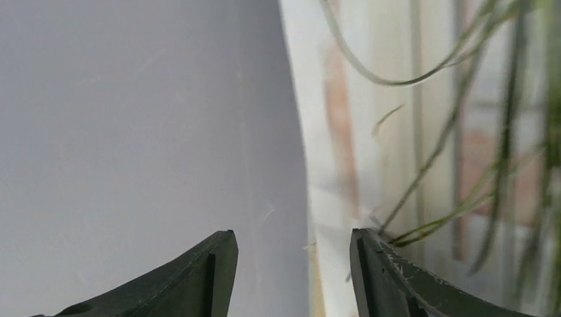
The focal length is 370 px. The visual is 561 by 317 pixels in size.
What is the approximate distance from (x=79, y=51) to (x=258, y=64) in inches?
3.18

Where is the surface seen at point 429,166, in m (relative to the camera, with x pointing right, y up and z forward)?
(0.050, -0.003, 0.118)

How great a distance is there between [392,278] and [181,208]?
0.13 metres

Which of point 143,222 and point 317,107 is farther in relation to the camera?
point 143,222

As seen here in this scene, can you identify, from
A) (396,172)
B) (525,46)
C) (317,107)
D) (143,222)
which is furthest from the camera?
(143,222)

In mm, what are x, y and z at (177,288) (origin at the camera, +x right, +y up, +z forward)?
(-24, -30, 86)

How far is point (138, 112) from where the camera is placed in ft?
0.55

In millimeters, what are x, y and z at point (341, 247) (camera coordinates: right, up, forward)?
(29, -42, 169)

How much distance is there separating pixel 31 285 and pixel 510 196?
7.14 inches

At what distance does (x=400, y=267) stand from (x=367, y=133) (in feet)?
0.18

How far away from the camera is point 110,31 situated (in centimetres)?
15.1

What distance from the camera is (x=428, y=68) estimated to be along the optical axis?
0.357 ft

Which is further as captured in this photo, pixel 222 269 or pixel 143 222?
pixel 143 222

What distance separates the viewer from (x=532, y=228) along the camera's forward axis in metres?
0.10

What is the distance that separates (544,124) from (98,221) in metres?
0.17

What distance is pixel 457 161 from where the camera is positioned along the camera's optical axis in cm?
10.9

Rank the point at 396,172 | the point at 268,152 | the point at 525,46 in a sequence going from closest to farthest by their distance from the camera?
1. the point at 525,46
2. the point at 396,172
3. the point at 268,152

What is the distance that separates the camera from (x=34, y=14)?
0.437 ft

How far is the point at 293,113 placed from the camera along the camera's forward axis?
0.22 m

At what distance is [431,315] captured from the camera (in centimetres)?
6.0

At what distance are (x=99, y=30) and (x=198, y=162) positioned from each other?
7.4cm

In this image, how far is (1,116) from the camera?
0.442 feet
